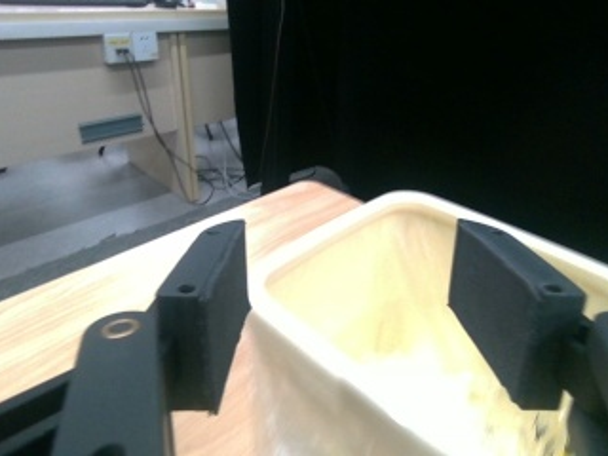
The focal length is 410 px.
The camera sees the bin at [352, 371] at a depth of 149 mm.
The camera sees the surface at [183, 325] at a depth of 71 mm.
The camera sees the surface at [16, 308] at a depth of 372 mm.
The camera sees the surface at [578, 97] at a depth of 825 mm.
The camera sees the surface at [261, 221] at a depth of 525 mm.
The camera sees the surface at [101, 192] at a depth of 1813 mm.
